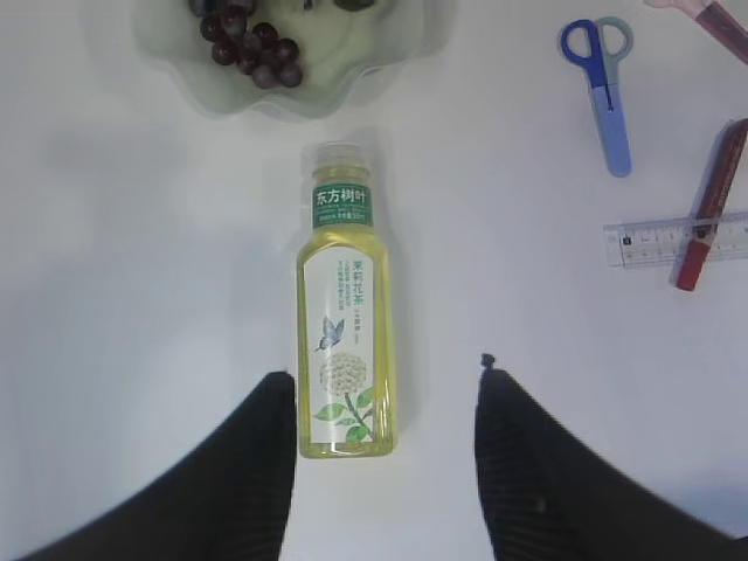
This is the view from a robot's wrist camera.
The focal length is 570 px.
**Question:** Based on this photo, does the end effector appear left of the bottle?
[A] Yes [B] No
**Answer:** B

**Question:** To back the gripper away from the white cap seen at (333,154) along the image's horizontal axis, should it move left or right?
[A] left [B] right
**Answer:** B

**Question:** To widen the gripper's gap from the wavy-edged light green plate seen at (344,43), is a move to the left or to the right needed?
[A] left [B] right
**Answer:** B

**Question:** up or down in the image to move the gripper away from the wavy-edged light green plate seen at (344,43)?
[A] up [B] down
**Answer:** B

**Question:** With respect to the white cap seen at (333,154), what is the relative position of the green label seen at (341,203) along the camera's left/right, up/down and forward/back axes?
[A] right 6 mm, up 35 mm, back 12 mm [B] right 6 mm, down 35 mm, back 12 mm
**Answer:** B

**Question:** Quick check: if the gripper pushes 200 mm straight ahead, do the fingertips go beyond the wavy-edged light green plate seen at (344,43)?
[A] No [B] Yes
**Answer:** A

